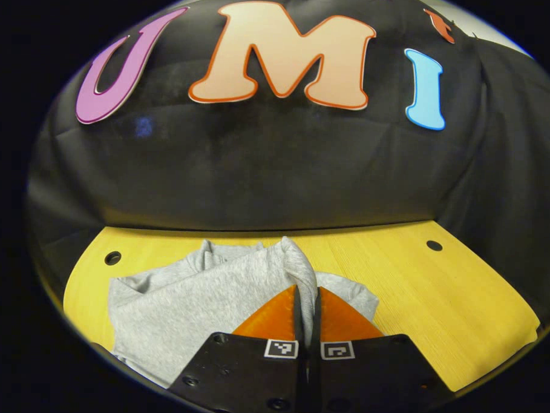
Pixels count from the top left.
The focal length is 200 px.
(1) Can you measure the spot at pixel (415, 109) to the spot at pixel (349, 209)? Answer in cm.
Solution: 32.9 centimetres
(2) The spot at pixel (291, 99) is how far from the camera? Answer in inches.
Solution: 11.8 inches
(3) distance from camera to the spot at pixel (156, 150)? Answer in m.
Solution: 0.318 metres
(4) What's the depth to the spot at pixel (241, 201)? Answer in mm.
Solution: 424 millimetres
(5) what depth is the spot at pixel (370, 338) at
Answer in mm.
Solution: 63 millimetres
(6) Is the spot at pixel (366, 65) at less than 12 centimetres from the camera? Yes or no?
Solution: no
